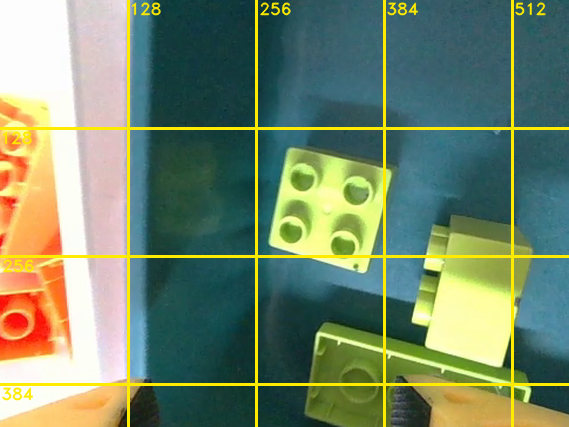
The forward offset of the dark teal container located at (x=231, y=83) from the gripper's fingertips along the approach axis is 0.064 meters.
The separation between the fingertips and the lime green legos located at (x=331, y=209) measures 0.059 meters.
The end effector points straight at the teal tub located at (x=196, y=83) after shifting 0.019 meters left and 0.055 meters up.
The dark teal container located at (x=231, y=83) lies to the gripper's left.
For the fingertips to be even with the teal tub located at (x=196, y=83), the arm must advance 0.050 meters.
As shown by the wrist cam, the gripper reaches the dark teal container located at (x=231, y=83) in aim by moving up.
